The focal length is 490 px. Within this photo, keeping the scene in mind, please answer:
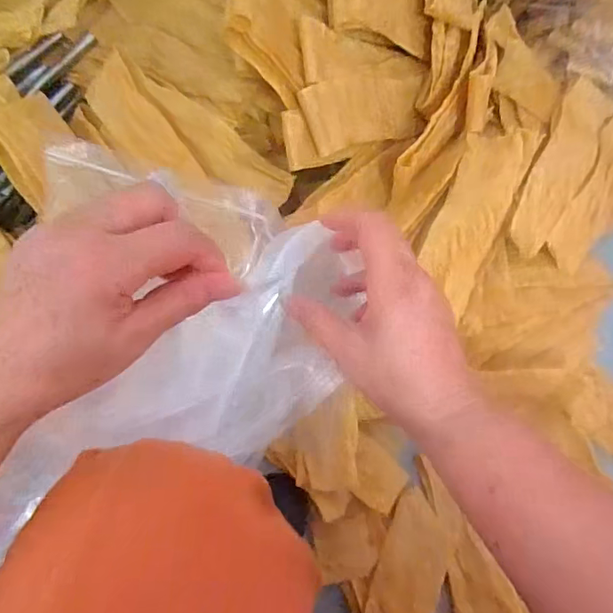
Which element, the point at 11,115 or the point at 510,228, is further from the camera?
the point at 510,228

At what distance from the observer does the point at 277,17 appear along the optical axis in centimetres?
58.5

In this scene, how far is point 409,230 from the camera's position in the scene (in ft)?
2.185

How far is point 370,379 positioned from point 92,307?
156 millimetres

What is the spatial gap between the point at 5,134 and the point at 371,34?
50.1 cm

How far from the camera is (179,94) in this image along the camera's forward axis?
650 millimetres

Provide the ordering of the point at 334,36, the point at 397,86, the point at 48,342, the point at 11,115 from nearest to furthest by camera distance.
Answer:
the point at 48,342 → the point at 11,115 → the point at 334,36 → the point at 397,86

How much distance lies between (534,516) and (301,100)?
53.3 centimetres

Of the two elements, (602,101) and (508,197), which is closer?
(508,197)

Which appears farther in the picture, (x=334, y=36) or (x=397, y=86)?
(x=397, y=86)

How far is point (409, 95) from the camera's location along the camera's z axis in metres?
0.730

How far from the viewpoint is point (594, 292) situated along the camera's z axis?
2.285ft

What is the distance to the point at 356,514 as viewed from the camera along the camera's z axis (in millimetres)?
616

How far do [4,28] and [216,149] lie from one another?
0.390 metres

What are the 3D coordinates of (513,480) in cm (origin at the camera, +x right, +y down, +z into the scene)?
(10.2, 8.6, 24.7)

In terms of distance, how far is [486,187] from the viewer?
668 millimetres

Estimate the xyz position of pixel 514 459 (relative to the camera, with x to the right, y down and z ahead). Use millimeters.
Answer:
(105, 78, 255)

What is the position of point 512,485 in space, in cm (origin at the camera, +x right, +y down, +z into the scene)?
(10.0, 8.8, 24.6)

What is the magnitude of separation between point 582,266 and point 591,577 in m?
0.577

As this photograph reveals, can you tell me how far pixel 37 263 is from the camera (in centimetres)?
20.1

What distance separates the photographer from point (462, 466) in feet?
0.848

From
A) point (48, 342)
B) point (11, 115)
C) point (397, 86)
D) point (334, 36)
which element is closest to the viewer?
point (48, 342)

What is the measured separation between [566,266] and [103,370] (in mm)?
656
